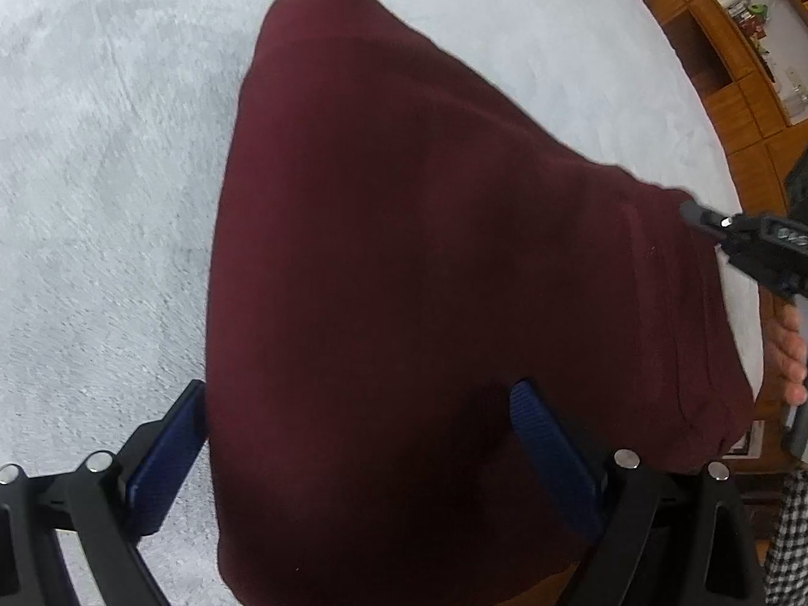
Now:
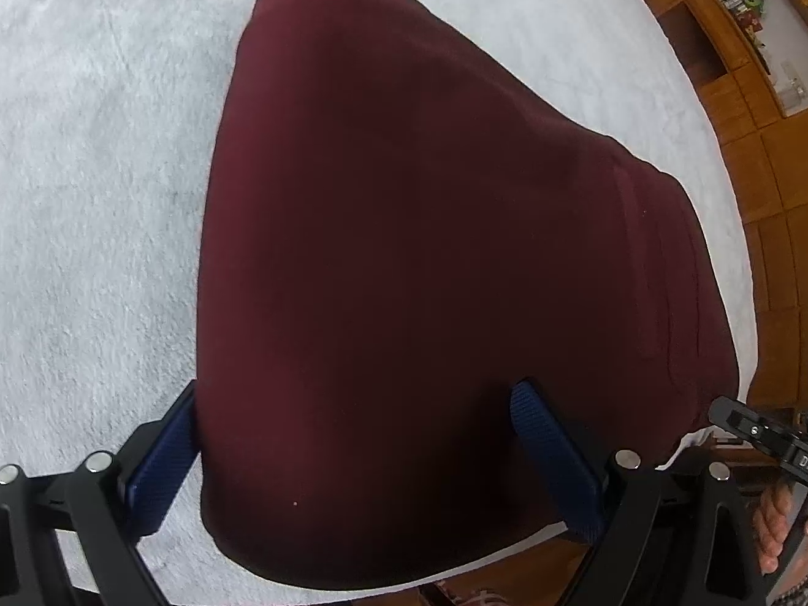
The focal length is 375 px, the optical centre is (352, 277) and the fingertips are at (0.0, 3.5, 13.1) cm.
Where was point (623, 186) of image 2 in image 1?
[632, 222]
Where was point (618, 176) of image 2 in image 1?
[627, 213]
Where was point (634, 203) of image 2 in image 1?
[642, 238]
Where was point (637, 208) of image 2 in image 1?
[645, 243]
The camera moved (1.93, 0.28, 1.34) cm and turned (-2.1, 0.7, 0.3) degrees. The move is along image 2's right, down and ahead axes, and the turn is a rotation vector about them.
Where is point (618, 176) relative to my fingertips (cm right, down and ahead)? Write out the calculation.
In image 1: (627, 213)
Lens distortion: too large to triangulate
Depth by eye ≈ 17.3 cm
Right of the camera ≈ 15.5 cm
Down from the camera ≈ -5.9 cm
From the fingertips = (right, down, depth) - fingertips = (15.5, -5.9, 17.3) - (0.0, 3.5, 13.1) = (15.5, -9.4, 4.2) cm
Is that point where the fingertips would close? no
